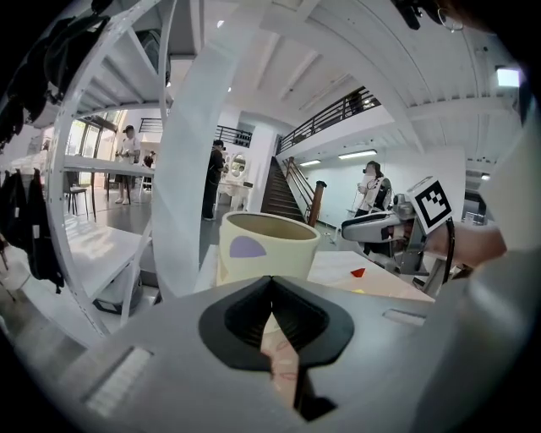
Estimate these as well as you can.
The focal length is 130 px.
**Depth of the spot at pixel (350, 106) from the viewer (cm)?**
About 234.6 cm

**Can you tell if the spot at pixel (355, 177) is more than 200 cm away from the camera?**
Yes

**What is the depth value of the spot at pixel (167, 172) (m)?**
About 0.484 m

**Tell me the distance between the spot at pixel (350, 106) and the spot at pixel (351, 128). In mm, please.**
About 923 mm

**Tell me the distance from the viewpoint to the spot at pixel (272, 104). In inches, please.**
About 179.6 in

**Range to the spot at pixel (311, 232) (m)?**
About 0.244 m

